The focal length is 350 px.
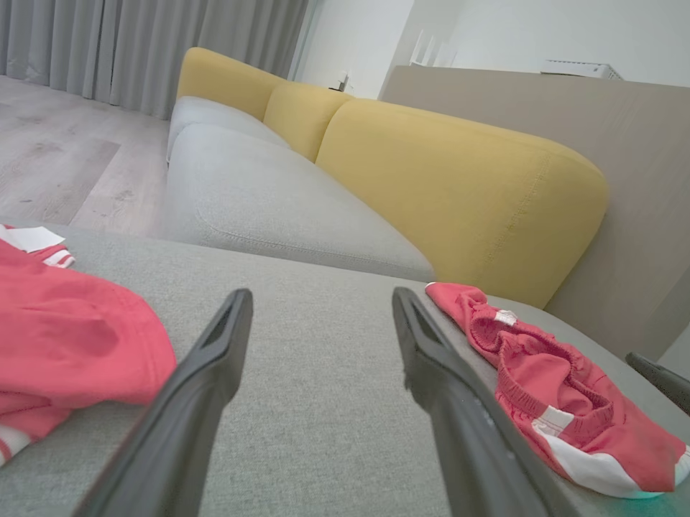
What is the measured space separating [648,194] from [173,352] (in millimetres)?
1014

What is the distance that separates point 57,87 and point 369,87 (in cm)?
267.6

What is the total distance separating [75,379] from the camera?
0.508 ft

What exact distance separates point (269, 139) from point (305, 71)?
1.672 metres

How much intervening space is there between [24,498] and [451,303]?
0.418 m

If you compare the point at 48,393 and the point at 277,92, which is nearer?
the point at 48,393

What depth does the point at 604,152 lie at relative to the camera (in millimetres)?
912

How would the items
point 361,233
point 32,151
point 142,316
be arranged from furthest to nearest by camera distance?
point 32,151
point 361,233
point 142,316

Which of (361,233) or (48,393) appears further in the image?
(361,233)

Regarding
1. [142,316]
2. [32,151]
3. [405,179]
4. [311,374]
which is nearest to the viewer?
[142,316]

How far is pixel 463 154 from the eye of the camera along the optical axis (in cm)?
89.6

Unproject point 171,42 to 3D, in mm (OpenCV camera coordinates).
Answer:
(-1489, -1870, 2951)

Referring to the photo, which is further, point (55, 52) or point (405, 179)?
point (55, 52)

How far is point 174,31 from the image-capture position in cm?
293.0

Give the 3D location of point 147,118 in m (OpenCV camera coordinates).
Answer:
(-1.657, -1.181, 2.872)

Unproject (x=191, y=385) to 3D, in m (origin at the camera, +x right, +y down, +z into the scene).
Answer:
(-0.031, 0.026, 0.068)

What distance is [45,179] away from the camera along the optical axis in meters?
1.225

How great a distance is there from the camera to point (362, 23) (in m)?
2.197

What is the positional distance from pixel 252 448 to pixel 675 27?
1.570 meters

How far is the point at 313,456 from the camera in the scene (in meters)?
0.199

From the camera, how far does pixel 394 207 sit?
1.079 m

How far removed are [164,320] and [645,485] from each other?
0.366m

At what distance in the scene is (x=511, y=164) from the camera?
0.784 metres
